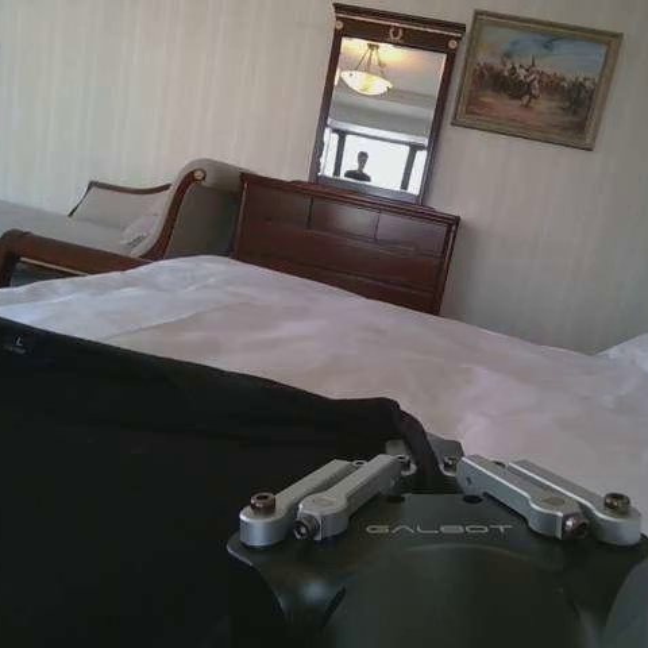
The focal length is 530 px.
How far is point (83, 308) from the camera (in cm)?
66.7
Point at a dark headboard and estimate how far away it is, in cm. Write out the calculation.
Location: (378, 249)
Edges: (239, 217), (448, 264)
Size in pixels = √((448 - 239)² + (264 - 217)²) = 214 px
Physical size ≈ 111.6 cm
Depth = focal length × physical size / size in pixels = 530 × 111.6 / 214 = 276.4 cm
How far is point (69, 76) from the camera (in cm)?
323.9
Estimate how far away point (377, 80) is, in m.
2.954
